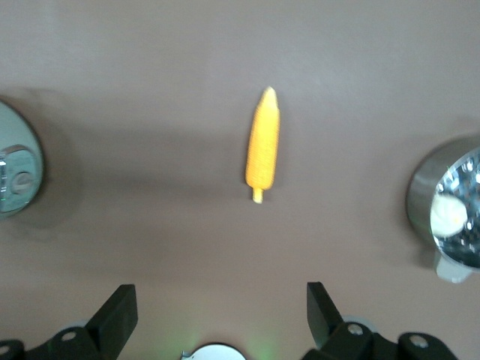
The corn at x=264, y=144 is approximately 5.4 cm in width.
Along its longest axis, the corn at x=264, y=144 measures 21.3 cm.
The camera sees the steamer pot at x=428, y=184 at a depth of 50.7 cm.
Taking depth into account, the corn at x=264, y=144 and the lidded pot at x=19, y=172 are 42.7 cm apart.
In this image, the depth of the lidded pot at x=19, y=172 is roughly 49.5 cm.
